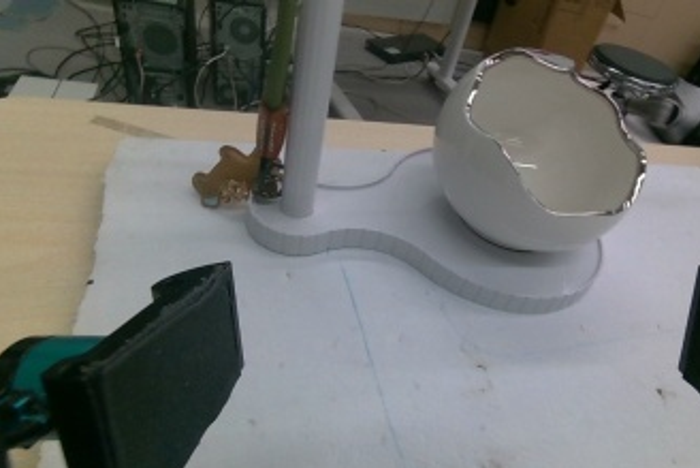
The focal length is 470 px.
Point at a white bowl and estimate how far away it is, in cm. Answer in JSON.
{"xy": [538, 154], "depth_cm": 34.4}
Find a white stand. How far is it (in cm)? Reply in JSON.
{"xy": [393, 219], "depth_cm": 30.7}
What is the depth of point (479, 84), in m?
0.272
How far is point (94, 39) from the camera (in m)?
1.676
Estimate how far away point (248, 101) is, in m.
1.576
